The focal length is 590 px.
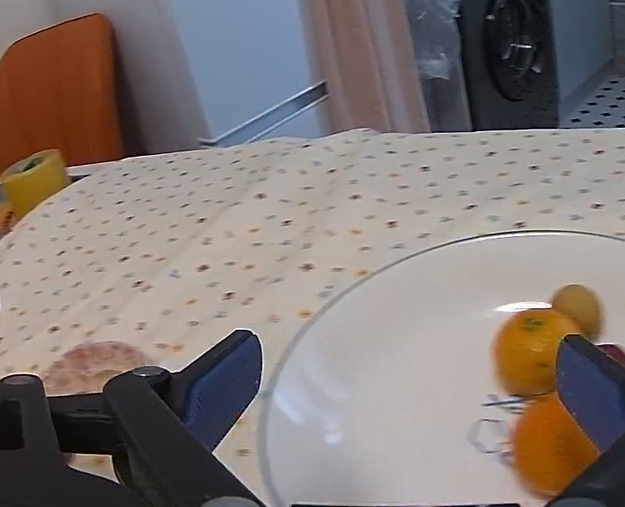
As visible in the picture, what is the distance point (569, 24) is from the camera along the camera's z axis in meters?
2.017

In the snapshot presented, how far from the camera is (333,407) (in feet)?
0.844

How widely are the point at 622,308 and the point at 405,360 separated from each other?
107 mm

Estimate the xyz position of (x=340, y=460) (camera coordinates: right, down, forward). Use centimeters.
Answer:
(1.0, 8.6, 23.6)

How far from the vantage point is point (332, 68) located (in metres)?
1.265

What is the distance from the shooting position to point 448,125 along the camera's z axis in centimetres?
163.1

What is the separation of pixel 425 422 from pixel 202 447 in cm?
19.4

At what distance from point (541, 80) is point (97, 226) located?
1805mm

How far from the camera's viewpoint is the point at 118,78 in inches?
47.76

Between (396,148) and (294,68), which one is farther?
(294,68)

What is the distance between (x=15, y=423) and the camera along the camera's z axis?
0.278 feet

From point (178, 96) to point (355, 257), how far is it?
825mm

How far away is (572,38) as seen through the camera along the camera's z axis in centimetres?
206.2

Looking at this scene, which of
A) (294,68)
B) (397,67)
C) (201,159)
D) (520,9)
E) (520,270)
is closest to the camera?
(520,270)

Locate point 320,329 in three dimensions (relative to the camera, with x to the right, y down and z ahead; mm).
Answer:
(3, 36, 277)

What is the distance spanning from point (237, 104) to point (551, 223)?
88.5 cm

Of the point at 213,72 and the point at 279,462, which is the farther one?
the point at 213,72

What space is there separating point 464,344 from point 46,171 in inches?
20.01

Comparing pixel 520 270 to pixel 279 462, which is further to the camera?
pixel 520 270

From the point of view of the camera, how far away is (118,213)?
1.792ft

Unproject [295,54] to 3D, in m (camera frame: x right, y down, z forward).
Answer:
(-0.044, -0.422, 1.217)

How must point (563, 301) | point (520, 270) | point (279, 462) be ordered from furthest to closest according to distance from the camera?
1. point (520, 270)
2. point (563, 301)
3. point (279, 462)

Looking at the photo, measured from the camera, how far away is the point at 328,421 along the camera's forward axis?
0.250 meters
